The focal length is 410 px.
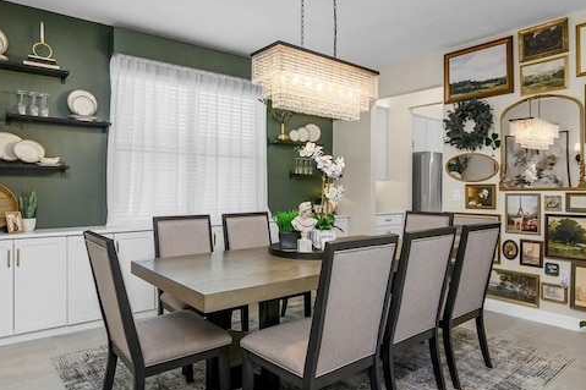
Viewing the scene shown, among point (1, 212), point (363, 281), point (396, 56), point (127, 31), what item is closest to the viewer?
point (363, 281)

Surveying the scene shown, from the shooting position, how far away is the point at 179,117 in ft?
13.9

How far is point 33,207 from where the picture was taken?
3.32 m

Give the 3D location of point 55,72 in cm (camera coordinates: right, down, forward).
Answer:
(-207, -107, 348)

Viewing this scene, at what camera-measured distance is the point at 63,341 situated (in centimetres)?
319

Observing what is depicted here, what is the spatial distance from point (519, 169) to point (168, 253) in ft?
11.0

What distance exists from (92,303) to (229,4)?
280cm

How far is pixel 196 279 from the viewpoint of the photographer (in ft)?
6.88

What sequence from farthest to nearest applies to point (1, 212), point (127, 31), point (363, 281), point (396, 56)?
point (396, 56) > point (127, 31) > point (1, 212) > point (363, 281)

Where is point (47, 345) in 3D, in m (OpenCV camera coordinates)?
(-1.90, 1.16, 3.11)

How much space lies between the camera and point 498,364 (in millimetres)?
2887

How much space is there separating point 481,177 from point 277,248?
259 centimetres

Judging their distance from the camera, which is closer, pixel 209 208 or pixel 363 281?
pixel 363 281

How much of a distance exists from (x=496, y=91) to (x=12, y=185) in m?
4.60

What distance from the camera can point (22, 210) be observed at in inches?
129

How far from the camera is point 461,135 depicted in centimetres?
438

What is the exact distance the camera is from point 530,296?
395cm

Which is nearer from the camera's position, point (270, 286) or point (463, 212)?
point (270, 286)

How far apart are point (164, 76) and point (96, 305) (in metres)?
2.28

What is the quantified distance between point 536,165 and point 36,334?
461 centimetres

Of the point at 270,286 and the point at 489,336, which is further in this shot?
the point at 489,336

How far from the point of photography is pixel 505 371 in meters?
2.79

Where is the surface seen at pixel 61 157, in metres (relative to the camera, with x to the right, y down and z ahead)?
(-2.11, -0.35, 3.65)
